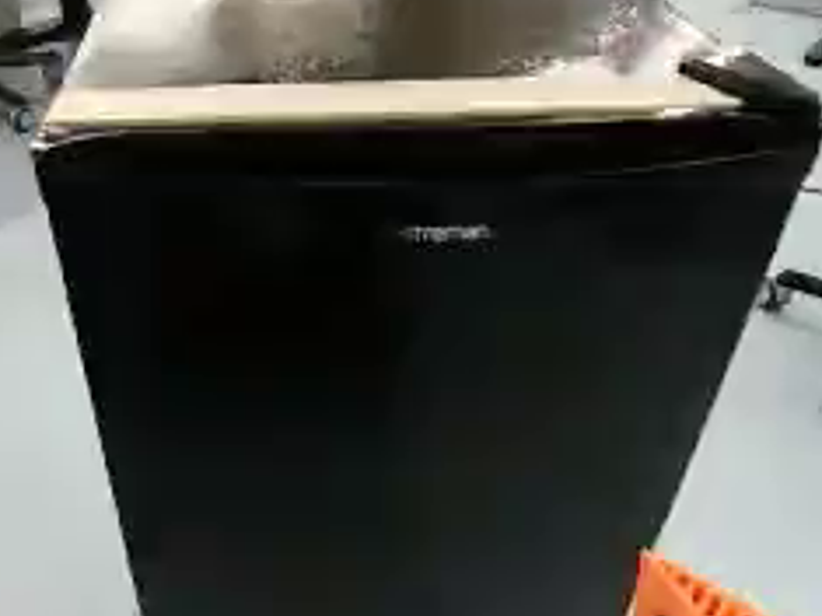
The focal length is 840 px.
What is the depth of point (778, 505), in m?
1.303
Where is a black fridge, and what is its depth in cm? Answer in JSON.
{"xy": [417, 225], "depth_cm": 50.8}
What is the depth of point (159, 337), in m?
0.555
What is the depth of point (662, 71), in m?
0.554
